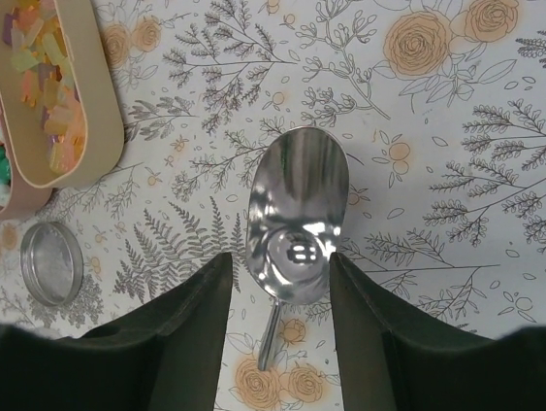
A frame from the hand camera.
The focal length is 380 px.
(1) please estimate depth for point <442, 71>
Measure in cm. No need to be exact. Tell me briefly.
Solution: Looking through the camera, point <442, 71> is about 22 cm away.
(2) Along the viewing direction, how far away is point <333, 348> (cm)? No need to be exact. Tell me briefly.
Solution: In camera coordinates, point <333, 348> has a depth of 26 cm.
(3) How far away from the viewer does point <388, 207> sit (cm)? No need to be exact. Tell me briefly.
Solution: The distance from the camera to point <388, 207> is 24 cm.
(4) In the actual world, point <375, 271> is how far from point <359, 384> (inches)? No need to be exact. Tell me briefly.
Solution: The distance from point <375, 271> to point <359, 384> is 6 in.
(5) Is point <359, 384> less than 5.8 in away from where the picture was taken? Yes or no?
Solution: Yes
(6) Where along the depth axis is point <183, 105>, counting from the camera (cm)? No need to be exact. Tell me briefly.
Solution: Point <183, 105> sits 31 cm from the camera.
